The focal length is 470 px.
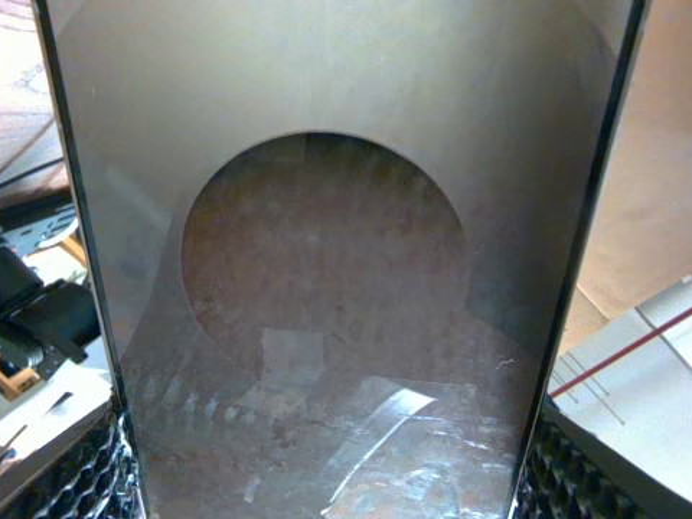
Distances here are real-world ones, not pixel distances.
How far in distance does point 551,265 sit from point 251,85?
0.173 ft

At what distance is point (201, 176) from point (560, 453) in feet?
0.229

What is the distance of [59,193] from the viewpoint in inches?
21.70

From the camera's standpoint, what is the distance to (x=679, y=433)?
8.457 feet

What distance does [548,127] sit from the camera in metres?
0.066

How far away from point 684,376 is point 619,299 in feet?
7.668

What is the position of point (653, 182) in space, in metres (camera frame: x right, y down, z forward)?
(0.525, -0.132, 0.802)

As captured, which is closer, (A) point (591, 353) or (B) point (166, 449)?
(B) point (166, 449)

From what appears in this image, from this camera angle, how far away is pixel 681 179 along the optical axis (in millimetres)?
792

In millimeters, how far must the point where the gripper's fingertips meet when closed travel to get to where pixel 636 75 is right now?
886

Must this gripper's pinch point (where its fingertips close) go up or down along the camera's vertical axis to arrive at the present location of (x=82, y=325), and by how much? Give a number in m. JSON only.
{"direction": "down", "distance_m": 0.031}

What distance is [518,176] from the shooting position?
0.069 metres

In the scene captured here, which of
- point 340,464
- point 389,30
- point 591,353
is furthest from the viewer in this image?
point 591,353

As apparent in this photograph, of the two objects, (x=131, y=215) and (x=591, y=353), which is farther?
(x=591, y=353)

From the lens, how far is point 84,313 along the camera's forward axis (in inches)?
18.17

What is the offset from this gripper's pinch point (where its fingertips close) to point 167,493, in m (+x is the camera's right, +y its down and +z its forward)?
(-0.035, 0.016, 0.003)

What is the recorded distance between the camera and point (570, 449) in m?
0.072

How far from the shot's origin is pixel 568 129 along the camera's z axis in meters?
0.066

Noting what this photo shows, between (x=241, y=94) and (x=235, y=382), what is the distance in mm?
51

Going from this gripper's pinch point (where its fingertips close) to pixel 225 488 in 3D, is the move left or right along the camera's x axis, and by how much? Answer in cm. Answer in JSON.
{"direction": "left", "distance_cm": 2.3}

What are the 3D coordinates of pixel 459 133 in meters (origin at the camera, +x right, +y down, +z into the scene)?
(0.016, -0.018, 0.068)

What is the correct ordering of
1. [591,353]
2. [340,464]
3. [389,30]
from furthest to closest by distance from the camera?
[591,353], [340,464], [389,30]

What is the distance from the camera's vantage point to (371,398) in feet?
0.282

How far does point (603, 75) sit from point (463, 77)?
1.8cm

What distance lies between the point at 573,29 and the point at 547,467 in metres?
0.064

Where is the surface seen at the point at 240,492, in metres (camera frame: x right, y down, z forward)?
(-0.022, 0.049, 0.098)

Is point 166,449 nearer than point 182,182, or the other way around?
point 182,182
